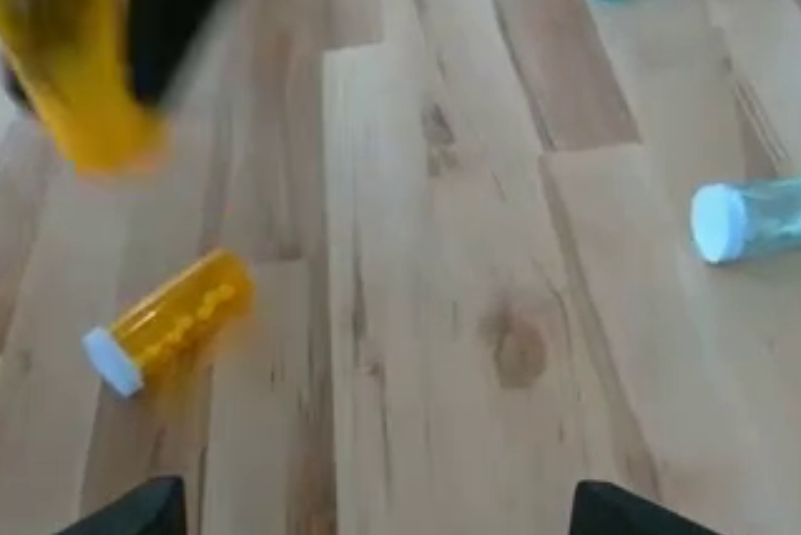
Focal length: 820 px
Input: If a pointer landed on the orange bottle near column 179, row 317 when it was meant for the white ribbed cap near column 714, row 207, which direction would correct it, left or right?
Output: right
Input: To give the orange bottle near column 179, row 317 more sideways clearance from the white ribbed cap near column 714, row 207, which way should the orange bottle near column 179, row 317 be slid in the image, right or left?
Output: left
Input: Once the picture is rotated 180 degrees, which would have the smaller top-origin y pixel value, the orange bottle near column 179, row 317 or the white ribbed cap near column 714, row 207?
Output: the orange bottle
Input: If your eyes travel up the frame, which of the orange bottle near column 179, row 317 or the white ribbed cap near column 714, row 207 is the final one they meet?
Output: the white ribbed cap
